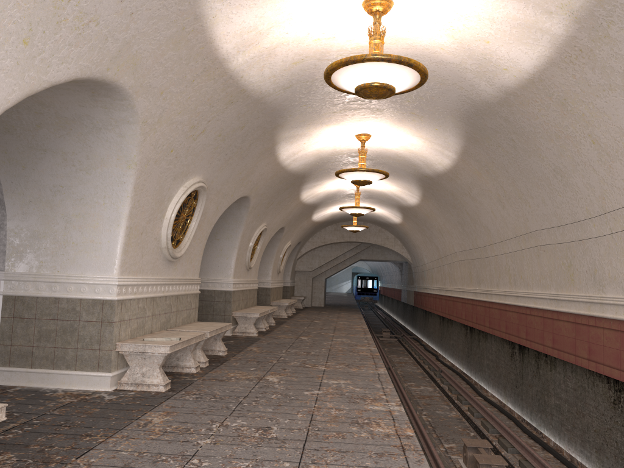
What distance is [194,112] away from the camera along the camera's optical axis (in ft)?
19.9

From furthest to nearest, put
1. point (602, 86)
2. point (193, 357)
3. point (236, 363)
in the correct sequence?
point (236, 363), point (193, 357), point (602, 86)

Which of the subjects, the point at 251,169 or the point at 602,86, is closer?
the point at 602,86

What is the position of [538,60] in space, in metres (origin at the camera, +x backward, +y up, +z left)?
(-5.37, 1.73, -2.26)

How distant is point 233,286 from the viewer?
11.9 m

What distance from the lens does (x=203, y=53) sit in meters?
5.20

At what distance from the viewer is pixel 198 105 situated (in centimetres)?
602

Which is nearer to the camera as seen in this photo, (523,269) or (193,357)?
(193,357)

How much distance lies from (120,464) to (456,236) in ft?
37.5

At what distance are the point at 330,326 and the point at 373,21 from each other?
1083 cm

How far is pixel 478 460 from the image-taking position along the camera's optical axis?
21.4 feet

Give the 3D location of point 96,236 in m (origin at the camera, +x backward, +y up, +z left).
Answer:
(-5.95, -0.02, 2.37)

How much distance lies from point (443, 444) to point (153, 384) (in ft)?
15.4

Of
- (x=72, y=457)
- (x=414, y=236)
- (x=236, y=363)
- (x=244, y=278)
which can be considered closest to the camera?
(x=72, y=457)

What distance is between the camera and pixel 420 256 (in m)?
21.0

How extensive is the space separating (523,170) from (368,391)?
12.8ft

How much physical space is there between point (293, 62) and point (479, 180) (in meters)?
4.66

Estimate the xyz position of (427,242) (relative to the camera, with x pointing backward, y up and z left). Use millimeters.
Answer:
(-18136, -276, -3875)

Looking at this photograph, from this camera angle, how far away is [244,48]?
219 inches

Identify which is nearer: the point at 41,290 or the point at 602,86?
the point at 602,86

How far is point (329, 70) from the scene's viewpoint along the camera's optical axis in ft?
16.7

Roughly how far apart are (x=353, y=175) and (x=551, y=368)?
4.53 metres

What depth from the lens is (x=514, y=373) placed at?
10130 mm
